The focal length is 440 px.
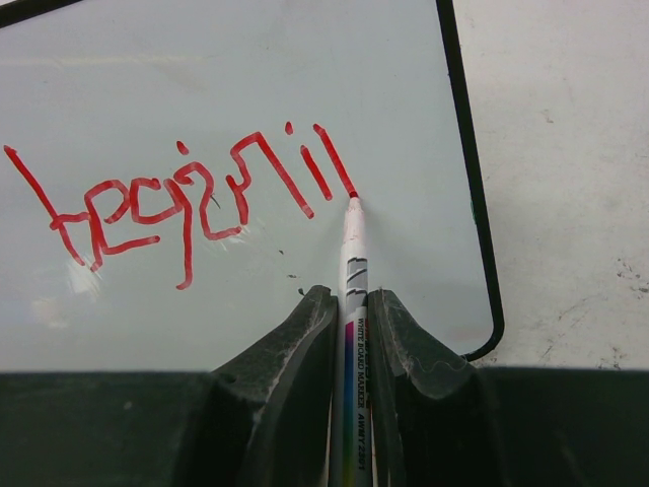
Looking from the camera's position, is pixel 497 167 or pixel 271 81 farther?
pixel 497 167

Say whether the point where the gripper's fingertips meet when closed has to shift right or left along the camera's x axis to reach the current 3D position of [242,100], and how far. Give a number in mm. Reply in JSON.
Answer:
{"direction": "left", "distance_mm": 39}

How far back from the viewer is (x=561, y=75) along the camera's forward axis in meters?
0.298

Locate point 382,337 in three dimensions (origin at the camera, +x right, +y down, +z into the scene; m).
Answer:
(0.013, 0.021, 0.096)

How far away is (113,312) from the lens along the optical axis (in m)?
0.213

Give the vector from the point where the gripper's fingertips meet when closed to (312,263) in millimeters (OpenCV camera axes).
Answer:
(-14, -9, 48)

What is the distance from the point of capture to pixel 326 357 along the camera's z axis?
0.097 m

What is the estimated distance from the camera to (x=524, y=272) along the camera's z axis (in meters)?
0.258

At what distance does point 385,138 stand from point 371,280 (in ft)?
0.215

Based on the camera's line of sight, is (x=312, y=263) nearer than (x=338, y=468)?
No

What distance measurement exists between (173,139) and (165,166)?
0.012m

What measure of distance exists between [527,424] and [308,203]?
0.517ft

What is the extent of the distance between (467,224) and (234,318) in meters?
0.116

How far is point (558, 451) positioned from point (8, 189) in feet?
0.702

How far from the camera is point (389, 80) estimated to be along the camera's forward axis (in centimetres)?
15.8

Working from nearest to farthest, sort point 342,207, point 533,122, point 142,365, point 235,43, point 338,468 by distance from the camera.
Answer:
point 338,468, point 235,43, point 342,207, point 142,365, point 533,122

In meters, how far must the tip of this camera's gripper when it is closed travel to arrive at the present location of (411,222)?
0.052

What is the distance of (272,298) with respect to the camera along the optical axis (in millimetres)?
207

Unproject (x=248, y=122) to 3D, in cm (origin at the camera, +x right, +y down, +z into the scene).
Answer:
(-2.8, -4.5, 16.8)

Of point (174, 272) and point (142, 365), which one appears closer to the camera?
point (174, 272)

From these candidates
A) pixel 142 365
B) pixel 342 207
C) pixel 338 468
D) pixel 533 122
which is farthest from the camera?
pixel 533 122

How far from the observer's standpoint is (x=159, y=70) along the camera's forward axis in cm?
16.1

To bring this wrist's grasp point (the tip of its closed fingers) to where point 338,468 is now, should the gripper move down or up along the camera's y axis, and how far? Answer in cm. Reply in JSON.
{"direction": "down", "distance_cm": 3.2}

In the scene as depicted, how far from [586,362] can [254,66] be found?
0.226 m

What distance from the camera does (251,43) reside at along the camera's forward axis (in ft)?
0.507

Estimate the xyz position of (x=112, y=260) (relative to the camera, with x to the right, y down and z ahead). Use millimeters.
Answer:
(-92, 7, 199)

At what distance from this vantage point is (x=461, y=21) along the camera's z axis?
33.8 cm
